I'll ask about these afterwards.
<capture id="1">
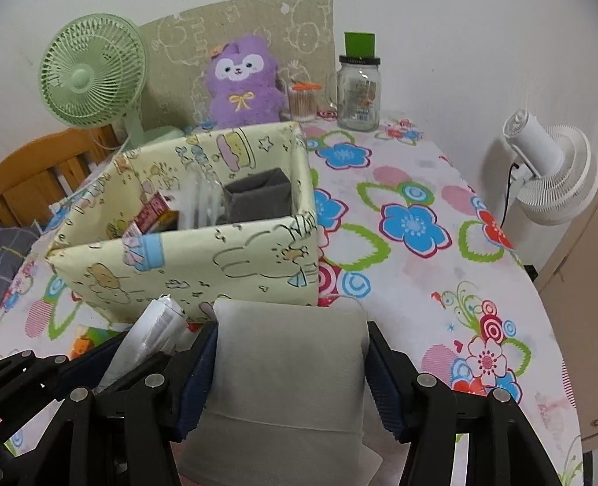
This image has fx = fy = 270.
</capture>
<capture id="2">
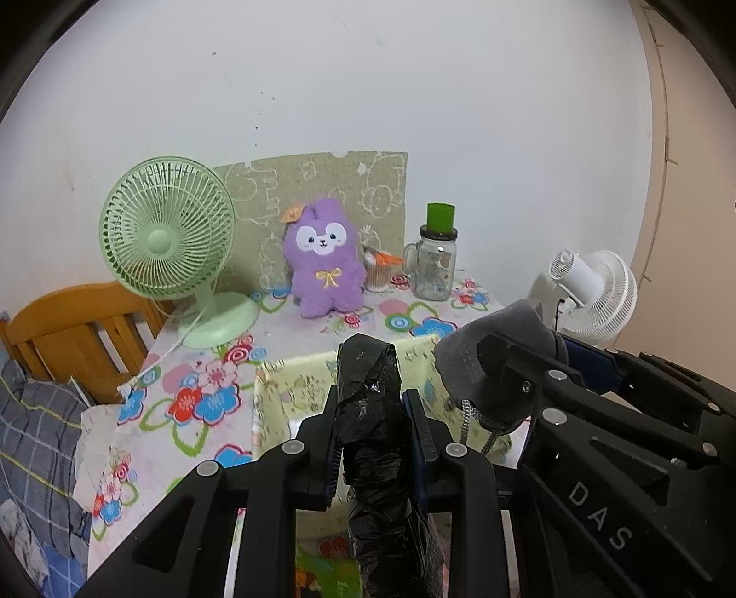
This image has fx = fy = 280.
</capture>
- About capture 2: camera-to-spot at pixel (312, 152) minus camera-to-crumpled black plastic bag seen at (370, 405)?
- 38.2cm.
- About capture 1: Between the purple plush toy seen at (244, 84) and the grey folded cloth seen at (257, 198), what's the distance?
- 32.0cm.
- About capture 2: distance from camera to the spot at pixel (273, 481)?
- 6.0cm.
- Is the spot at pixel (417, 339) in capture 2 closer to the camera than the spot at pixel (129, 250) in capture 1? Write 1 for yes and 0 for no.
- 0
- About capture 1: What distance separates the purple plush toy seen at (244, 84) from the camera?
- 41.1cm.
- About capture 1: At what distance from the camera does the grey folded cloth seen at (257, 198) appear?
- 21.3cm.
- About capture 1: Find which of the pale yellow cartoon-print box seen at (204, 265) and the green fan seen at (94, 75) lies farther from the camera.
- The green fan.
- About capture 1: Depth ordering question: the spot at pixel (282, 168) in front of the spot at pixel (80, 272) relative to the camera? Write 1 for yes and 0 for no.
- 0
